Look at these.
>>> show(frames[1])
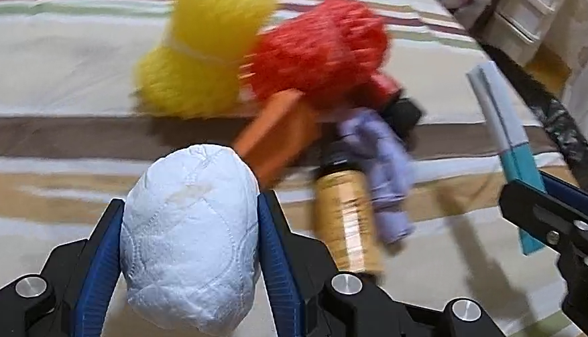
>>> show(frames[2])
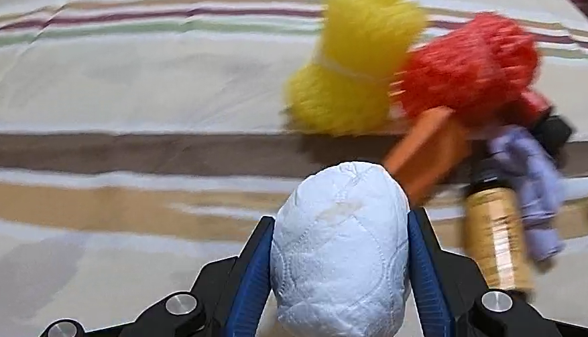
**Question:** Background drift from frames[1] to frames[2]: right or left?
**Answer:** Right

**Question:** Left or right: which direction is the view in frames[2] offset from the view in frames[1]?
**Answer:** Left

